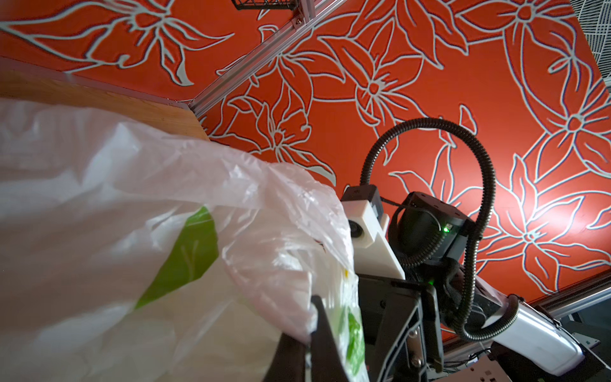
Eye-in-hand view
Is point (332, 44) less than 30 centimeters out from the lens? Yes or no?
No.
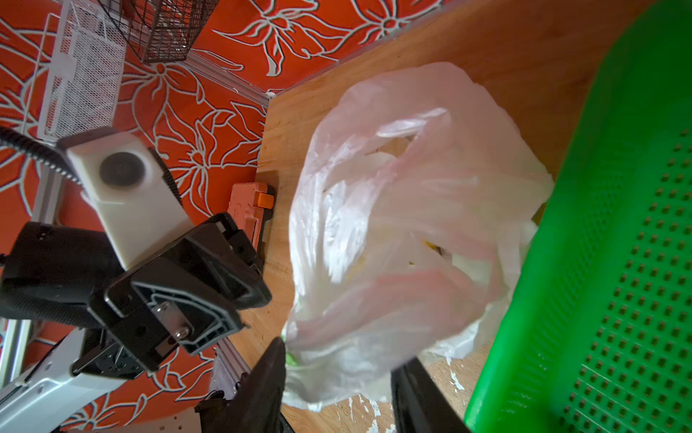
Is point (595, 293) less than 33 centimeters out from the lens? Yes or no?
Yes.
